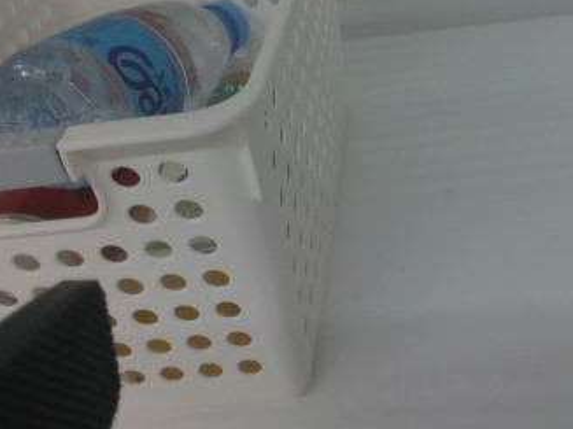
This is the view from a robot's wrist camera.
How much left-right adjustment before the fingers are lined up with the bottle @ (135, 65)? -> left by 11.6 centimetres
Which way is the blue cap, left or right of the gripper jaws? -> left
